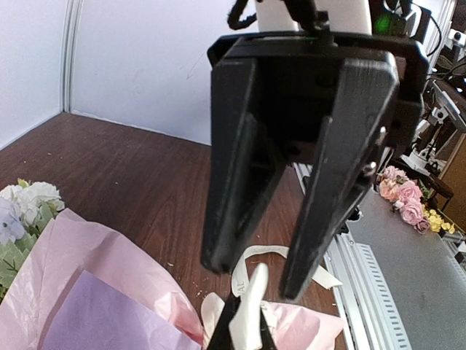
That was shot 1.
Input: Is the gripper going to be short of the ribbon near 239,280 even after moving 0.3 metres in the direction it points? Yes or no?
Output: no
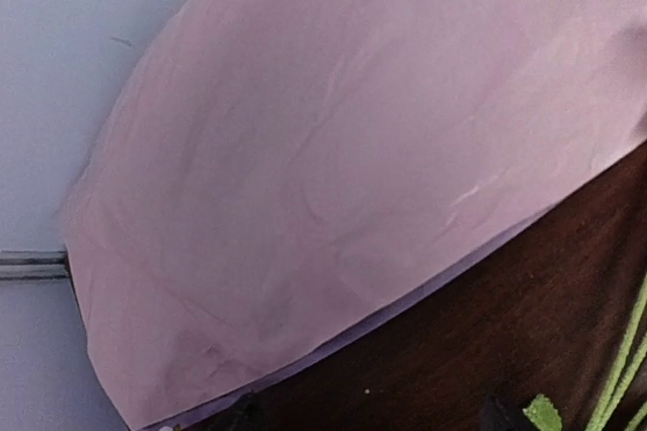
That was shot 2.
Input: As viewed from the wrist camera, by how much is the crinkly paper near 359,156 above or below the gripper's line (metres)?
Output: up 0.033 metres
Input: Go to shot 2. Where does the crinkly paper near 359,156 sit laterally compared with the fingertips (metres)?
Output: left 0.007 metres
